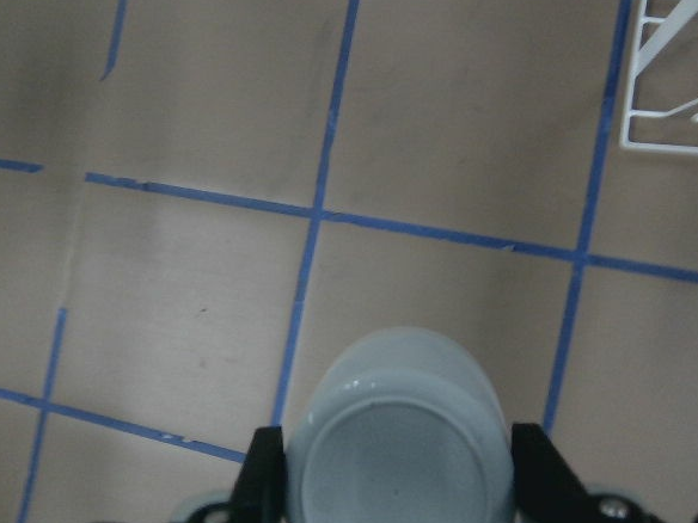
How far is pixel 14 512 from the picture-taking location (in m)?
0.585

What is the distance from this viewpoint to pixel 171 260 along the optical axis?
21.70 inches

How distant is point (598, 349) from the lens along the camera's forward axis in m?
0.469

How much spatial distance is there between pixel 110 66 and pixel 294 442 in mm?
539

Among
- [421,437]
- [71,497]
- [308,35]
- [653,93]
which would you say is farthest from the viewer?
[71,497]

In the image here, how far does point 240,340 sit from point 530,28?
0.387 meters

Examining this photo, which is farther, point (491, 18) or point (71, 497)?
point (71, 497)

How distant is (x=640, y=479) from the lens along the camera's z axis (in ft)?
1.515

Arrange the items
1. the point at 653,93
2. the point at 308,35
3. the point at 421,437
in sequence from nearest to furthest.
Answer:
the point at 421,437 < the point at 653,93 < the point at 308,35

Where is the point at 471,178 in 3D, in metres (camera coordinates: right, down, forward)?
(0.109, -0.074, 0.490)

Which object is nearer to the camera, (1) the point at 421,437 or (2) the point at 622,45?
(1) the point at 421,437

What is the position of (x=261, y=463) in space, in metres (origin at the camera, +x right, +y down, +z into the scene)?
(-0.021, 0.048, 0.134)

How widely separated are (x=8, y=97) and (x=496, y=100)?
505mm

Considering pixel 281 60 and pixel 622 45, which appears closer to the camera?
pixel 622 45

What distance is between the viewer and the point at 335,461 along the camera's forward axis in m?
0.141

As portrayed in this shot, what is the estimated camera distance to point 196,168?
0.546m

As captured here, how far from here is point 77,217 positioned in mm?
573

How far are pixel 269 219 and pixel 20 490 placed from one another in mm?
390

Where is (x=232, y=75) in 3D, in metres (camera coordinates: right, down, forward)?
(-0.113, -0.181, 0.538)

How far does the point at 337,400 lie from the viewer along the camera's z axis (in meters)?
0.140

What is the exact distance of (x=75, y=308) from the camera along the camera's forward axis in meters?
0.573

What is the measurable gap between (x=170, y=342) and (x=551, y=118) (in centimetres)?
41.2

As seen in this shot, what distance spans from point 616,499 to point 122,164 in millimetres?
553
